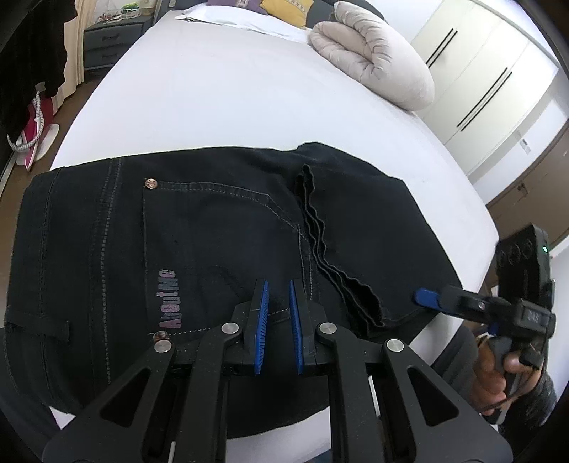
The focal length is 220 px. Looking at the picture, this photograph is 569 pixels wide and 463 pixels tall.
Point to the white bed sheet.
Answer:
[228,103]

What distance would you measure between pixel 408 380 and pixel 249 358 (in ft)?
0.177

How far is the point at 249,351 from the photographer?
0.232ft

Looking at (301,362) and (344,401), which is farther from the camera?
(301,362)

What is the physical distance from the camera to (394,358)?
0.061 m

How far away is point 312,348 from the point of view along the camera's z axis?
73 mm

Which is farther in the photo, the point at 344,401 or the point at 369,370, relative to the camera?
the point at 369,370

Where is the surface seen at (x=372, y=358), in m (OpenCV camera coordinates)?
(0.034, 0.045, 0.067)

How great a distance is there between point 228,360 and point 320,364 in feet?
0.104

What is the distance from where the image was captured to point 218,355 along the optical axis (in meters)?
0.064

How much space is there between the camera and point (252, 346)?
2.87 inches

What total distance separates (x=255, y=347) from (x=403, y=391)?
2.08 inches

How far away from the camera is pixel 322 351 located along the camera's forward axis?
72 millimetres

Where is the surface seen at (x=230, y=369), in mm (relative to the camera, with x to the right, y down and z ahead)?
(-17, 47, 66)

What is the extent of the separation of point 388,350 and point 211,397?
0.197 feet

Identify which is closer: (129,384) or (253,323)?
(129,384)

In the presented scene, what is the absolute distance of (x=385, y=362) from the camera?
0.062m

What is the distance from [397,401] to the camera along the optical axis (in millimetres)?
45

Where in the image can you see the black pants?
(213,228)
